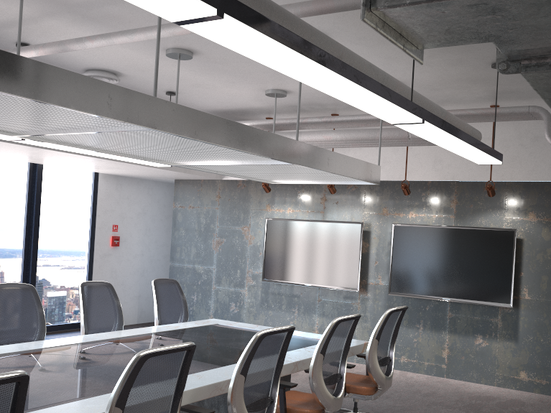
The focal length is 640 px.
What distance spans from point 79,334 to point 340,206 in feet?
14.8

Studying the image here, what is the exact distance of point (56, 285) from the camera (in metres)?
9.94

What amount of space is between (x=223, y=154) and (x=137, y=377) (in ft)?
7.81

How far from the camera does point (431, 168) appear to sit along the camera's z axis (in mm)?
8322

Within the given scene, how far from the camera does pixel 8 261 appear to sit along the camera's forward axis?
934 cm

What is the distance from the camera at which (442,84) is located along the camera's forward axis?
6.50 metres

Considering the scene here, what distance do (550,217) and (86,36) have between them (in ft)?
18.0

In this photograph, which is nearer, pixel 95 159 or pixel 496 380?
pixel 496 380

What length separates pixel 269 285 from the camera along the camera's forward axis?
9.60m

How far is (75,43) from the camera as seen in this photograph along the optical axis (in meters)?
5.26

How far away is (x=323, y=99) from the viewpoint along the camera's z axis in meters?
7.60

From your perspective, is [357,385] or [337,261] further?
[337,261]

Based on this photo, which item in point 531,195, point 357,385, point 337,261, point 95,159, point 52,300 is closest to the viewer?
point 357,385

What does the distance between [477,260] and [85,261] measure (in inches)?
242

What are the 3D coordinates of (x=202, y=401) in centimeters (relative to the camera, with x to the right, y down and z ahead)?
(-62, 169, 547)

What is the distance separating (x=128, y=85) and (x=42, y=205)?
3.12m

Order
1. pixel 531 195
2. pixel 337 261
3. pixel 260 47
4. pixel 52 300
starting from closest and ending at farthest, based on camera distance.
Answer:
pixel 260 47, pixel 531 195, pixel 337 261, pixel 52 300

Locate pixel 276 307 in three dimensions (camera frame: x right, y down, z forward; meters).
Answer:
(0.01, 1.51, 9.50)

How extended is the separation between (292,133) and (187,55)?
186 cm

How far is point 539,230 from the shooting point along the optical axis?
7.51m

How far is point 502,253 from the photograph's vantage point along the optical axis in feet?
25.0

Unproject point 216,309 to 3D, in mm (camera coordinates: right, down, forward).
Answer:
(-933, 1644, 10114)

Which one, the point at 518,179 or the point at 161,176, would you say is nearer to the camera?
the point at 518,179
